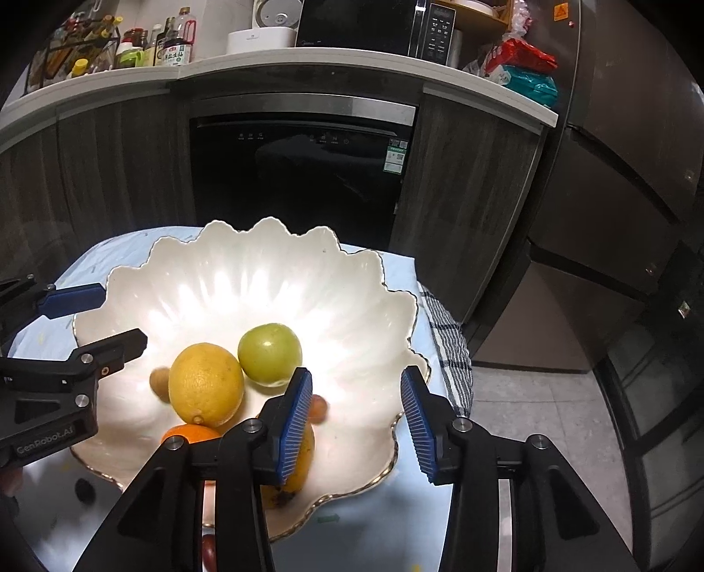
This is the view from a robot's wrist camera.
Query: Identify whichever of the checked towel near column 448, row 352 and the red fruit near column 318, row 406 lies farther from the camera.
Result: It would be the checked towel.
Query: Going by depth from the camera, is the point at column 158, row 347 the nearer one relative to the point at column 394, row 397?
Result: no
Query: Distance of the point at column 216, row 169 from camera < 20 in?
Result: no
Query: Out of the point at column 555, row 245 and the point at column 478, row 301, which one is the farther away?
Result: The point at column 478, row 301 is farther.
Query: Need depth of the point at column 335, row 485 from the camera. Give it in inches.
Result: 4.5 in.
Query: Give me the depth of the point at column 416, row 498. Give it in inches.
Result: Maybe 5.8 in.
Query: Length of the straight line joining the red fruit near column 318, row 406 and the point at column 555, row 245? Give it in inches.
Result: 27.5 in or so.
